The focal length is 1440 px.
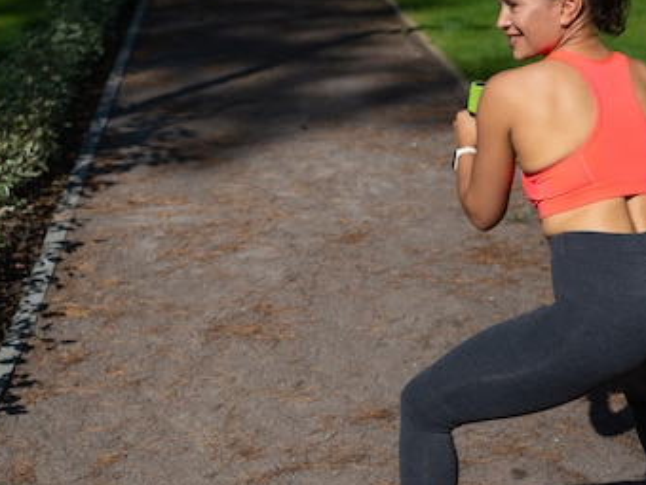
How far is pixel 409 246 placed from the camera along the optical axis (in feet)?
27.6

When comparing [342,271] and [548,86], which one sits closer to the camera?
[548,86]

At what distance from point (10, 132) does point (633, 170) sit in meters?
6.65

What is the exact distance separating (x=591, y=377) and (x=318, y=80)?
9849 mm

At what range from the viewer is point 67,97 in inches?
446

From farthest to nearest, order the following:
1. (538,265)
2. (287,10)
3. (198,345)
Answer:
(287,10) > (538,265) > (198,345)

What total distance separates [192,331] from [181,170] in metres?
3.28

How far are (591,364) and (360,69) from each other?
33.8 ft

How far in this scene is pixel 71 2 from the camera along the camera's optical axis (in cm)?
1454

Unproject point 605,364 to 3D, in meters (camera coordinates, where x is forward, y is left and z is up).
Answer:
(3.75, -0.73, -0.32)

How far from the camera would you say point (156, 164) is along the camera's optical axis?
10327 millimetres

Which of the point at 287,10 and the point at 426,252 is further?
the point at 287,10

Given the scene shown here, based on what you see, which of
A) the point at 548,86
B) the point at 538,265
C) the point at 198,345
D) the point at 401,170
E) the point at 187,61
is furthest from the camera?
the point at 187,61

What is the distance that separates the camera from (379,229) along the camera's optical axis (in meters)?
8.73

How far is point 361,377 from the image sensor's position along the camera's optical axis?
21.3 ft

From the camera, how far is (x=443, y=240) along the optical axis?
854cm

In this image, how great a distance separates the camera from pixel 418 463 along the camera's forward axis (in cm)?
399

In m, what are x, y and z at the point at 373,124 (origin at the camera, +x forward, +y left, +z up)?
(11.61, -0.40, 0.94)

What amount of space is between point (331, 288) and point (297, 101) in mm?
5071

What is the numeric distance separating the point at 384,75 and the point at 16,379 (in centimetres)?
769

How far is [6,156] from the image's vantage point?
30.7 feet

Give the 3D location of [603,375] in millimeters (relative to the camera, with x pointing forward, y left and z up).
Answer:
(3774, -731, -347)

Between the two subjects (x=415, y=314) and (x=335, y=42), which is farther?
(x=335, y=42)
